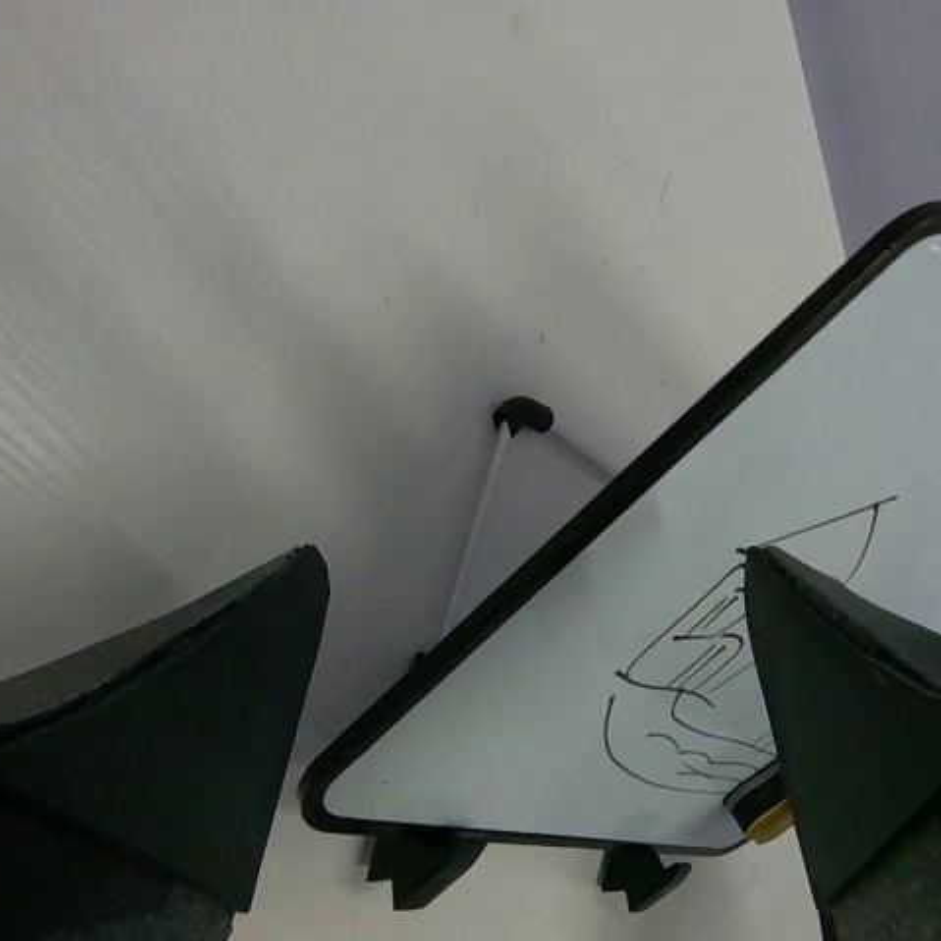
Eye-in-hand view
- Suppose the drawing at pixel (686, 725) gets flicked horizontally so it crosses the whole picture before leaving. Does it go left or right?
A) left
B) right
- A
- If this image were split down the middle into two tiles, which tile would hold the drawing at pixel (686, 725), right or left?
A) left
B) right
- B
